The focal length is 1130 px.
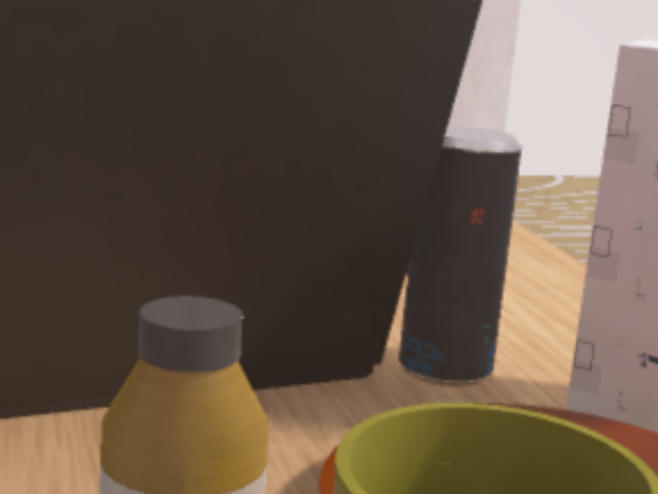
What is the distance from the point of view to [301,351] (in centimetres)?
57.6

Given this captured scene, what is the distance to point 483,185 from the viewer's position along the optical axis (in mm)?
570

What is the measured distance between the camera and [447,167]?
0.571 meters

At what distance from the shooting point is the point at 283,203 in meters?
0.520

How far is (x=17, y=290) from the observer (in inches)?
19.23

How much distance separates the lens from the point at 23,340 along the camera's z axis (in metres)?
0.504

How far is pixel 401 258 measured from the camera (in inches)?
22.37
